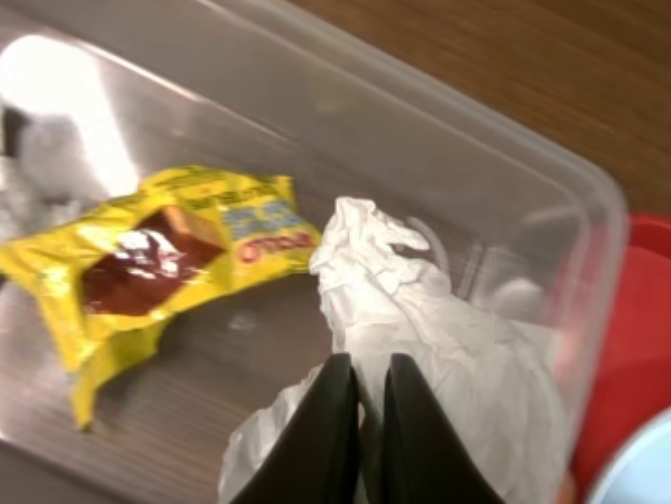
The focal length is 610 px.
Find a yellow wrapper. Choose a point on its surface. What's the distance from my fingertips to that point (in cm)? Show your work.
Where the fingertips would meet: at (370, 384), depth ≈ 9.5 cm
Yellow wrapper: at (203, 235), depth ≈ 21.7 cm
Forward = object depth − fingertip depth = 21.7 − 9.5 = 12.2 cm
Right of the fingertips ≈ -6.1 cm
Down from the fingertips ≈ -1.1 cm
Total distance = √(forward² + right² + down²) = √(12.2² + (-6.1)² + (-1.1)²) = 13.7 cm
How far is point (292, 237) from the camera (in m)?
0.240
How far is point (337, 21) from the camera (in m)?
0.298
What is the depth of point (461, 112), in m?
0.191
